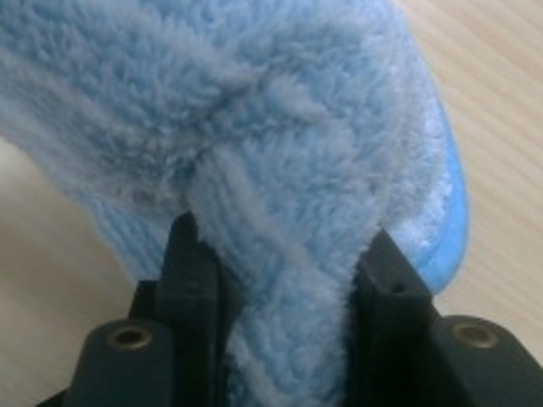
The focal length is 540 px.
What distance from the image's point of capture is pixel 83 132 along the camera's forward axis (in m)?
0.085

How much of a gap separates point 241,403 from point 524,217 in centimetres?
14.7

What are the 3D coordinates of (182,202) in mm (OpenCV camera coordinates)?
(-16, 0, 94)

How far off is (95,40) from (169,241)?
33mm

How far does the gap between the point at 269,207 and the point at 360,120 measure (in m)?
0.019

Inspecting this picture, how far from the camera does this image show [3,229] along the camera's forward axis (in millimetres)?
142

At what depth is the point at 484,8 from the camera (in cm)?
22.0

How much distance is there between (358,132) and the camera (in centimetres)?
8.3

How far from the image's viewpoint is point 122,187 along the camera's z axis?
9.4 centimetres

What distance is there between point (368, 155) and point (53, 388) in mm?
103

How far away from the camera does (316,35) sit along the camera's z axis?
0.251 feet

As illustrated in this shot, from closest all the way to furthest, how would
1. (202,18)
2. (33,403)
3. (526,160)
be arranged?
(202,18), (33,403), (526,160)

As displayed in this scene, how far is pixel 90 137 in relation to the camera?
0.085 m

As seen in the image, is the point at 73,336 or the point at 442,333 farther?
the point at 73,336

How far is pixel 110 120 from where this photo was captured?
8.0cm

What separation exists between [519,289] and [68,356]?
0.144 meters

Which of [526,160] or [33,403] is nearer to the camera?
[33,403]

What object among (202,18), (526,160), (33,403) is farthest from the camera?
(526,160)

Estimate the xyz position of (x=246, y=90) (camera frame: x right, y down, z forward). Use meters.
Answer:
(-0.004, -0.016, 0.079)

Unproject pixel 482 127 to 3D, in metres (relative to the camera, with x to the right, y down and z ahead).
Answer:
(0.075, -0.027, 0.201)

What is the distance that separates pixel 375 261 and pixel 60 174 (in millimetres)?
62

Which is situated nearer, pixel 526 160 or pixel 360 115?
pixel 360 115

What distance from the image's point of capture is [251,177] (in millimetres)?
83
